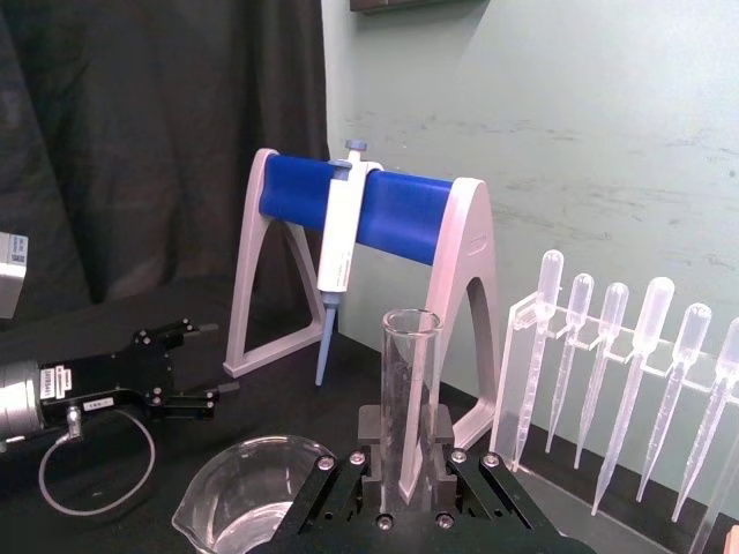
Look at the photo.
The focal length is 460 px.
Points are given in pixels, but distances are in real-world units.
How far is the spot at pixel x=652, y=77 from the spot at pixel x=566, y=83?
About 10.8 centimeters.
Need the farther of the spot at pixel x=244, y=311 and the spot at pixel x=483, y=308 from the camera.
The spot at pixel x=244, y=311.
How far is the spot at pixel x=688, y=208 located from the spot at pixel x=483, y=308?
About 38.0 centimeters.
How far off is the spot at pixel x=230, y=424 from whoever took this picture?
About 49.9 centimeters.
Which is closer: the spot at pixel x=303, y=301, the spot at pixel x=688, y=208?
The spot at pixel x=688, y=208.
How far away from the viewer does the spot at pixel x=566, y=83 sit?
About 64.1 centimeters.
